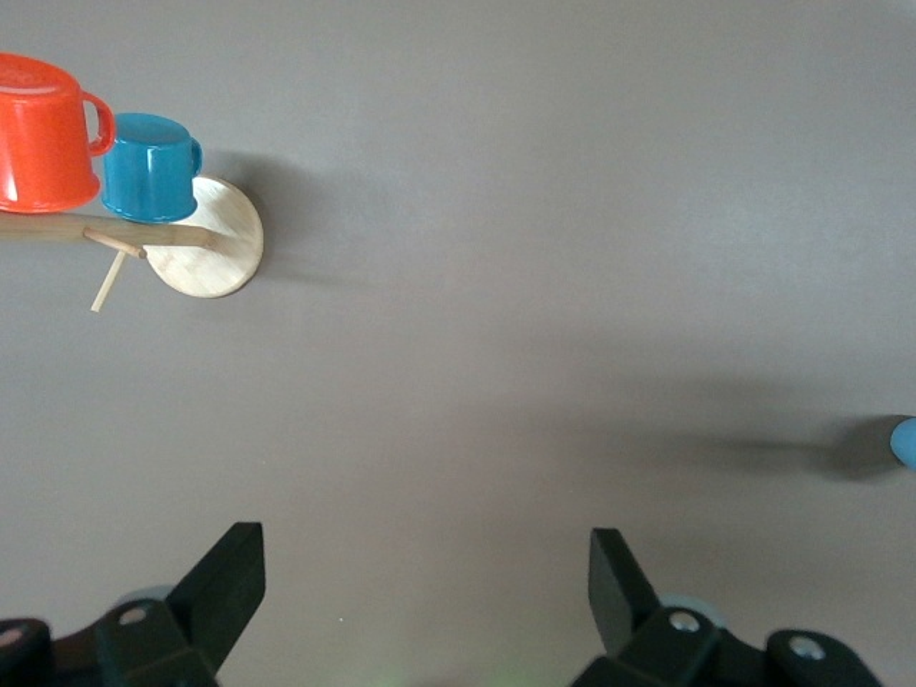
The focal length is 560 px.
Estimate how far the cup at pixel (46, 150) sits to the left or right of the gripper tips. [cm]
left: 23.9
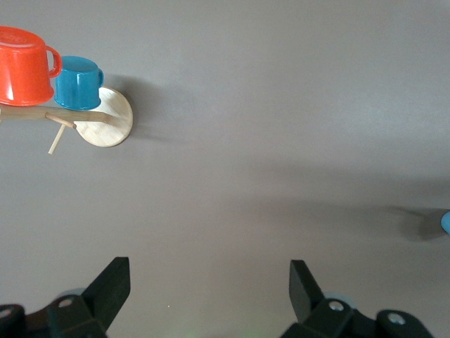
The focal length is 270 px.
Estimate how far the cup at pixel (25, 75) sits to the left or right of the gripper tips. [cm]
left: 23.3
